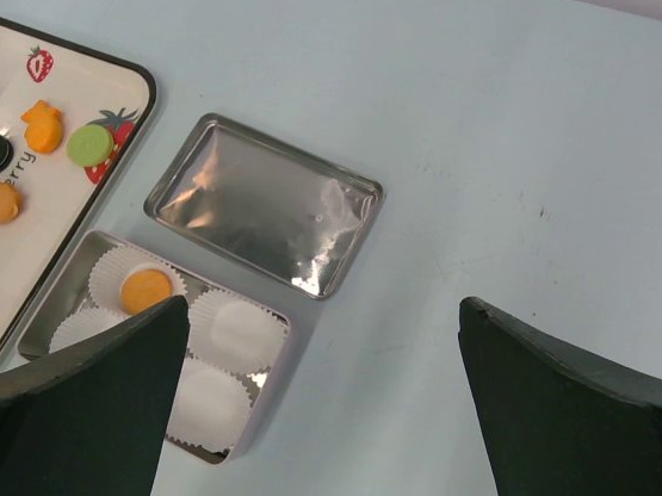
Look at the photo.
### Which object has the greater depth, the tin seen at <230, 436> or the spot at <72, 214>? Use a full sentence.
Of the tin seen at <230, 436> and the spot at <72, 214>, the camera is farther from the spot at <72, 214>.

